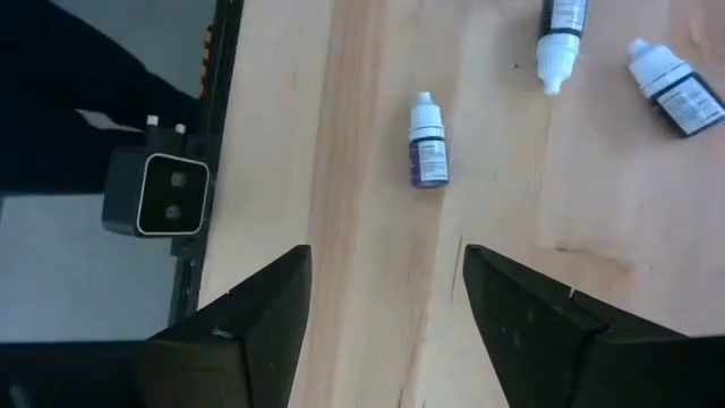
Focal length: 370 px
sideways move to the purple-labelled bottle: right: 2.2 centimeters
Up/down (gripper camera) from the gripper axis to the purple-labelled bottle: up
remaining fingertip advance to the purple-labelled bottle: 8.0 centimeters
